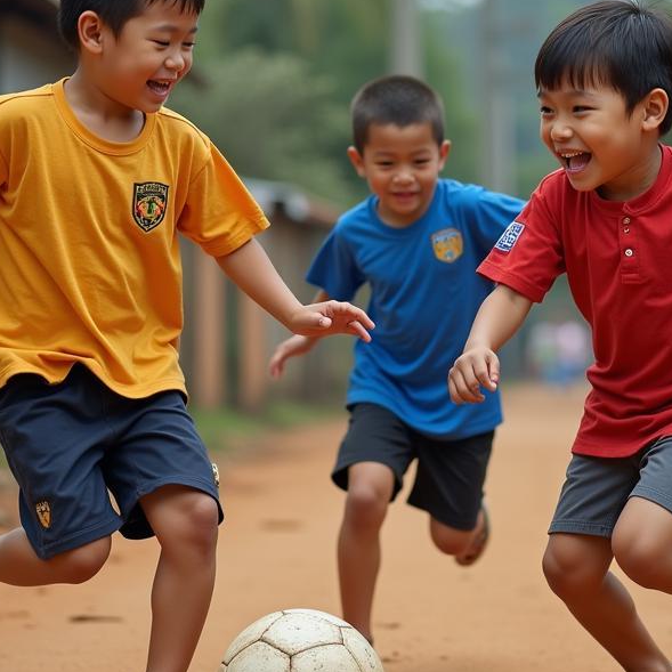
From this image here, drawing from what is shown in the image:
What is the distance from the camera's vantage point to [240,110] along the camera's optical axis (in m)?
32.6

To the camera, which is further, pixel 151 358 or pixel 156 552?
pixel 156 552

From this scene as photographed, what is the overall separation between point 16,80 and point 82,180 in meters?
13.5

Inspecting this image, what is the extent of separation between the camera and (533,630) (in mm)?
6970

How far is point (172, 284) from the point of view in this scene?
4.73 metres

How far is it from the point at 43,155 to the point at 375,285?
6.19 ft

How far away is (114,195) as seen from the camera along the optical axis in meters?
4.62

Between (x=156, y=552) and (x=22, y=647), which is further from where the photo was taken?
(x=156, y=552)

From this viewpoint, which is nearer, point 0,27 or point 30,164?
point 30,164

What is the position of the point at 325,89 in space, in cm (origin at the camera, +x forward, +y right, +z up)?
(3411, -20, 476)

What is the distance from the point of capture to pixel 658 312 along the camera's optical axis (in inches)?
180

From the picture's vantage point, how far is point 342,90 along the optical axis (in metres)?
42.0

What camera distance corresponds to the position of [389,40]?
3987cm

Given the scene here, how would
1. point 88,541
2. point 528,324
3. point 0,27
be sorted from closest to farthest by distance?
1. point 88,541
2. point 0,27
3. point 528,324

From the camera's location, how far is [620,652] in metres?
4.78

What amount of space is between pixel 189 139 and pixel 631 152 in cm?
120

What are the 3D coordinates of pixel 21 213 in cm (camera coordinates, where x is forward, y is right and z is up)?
(460, -82, 32)

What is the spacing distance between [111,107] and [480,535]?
8.42 ft

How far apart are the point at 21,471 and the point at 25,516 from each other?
0.12 m

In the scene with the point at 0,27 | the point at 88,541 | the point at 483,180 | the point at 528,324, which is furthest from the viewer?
the point at 528,324

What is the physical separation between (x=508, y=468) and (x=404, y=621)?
30.4 feet

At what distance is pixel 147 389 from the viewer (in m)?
4.60

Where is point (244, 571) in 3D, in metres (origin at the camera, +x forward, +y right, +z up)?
(8.77, -0.45, -1.15)
